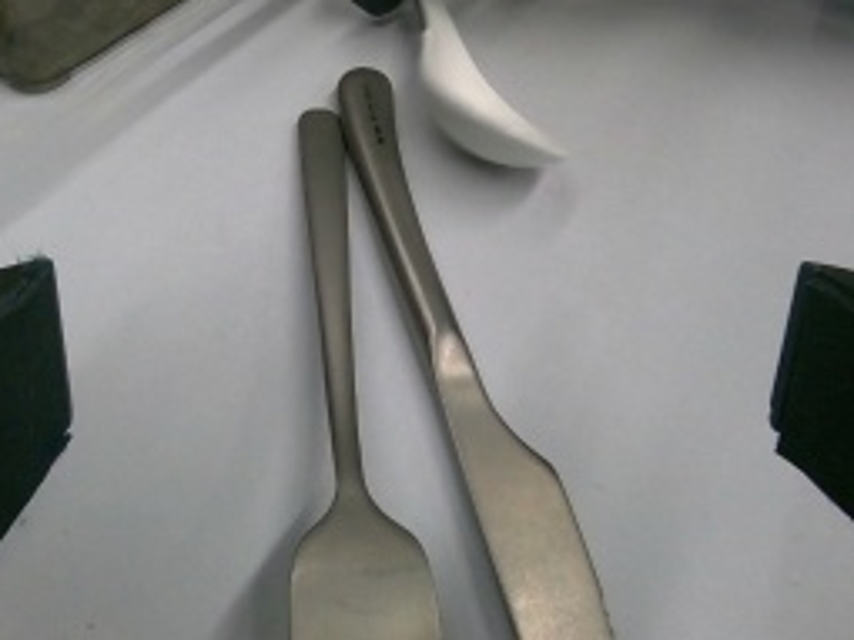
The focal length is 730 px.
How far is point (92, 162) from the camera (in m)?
0.207
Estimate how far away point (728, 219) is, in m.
0.215
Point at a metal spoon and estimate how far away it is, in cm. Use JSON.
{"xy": [363, 581], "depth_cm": 13.1}
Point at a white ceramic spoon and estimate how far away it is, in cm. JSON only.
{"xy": [480, 122], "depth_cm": 20.8}
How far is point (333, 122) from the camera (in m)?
0.221
